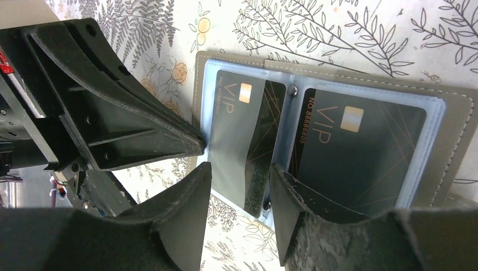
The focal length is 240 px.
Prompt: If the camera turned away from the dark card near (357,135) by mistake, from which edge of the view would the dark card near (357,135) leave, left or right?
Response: right

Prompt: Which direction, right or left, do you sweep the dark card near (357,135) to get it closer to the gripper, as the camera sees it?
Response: left

